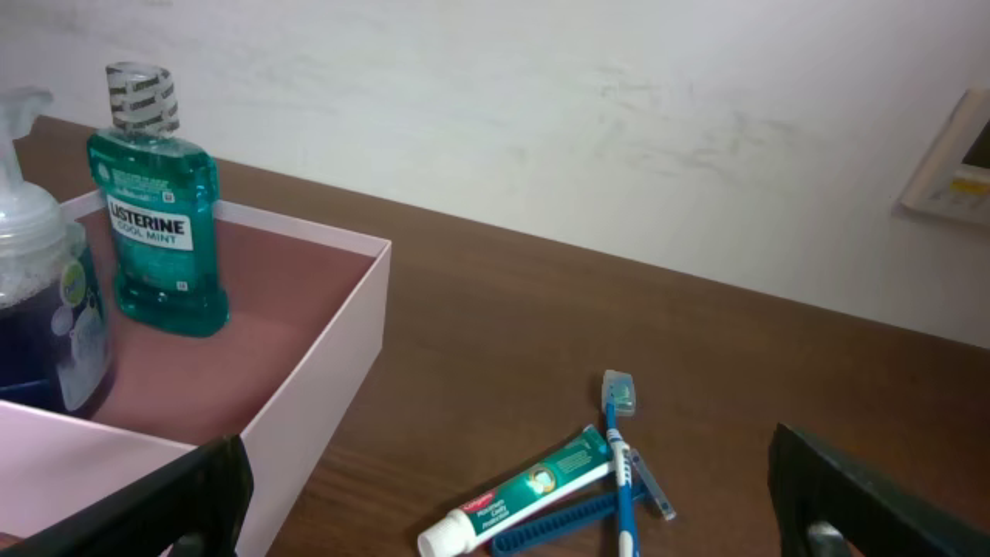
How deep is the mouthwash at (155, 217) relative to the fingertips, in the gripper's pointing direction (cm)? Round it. Approx. 22 centimetres.
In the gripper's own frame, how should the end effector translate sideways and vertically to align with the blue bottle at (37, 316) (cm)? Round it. You'd move 21 centimetres left and 4 centimetres down.
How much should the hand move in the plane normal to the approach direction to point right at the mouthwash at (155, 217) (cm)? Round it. Shift 21 centimetres left and 2 centimetres down.
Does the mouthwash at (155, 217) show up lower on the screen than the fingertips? No.
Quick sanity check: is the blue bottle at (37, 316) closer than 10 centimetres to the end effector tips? No
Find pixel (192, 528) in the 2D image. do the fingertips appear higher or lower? In the 2D image, the fingertips appear higher than pixel (192, 528).
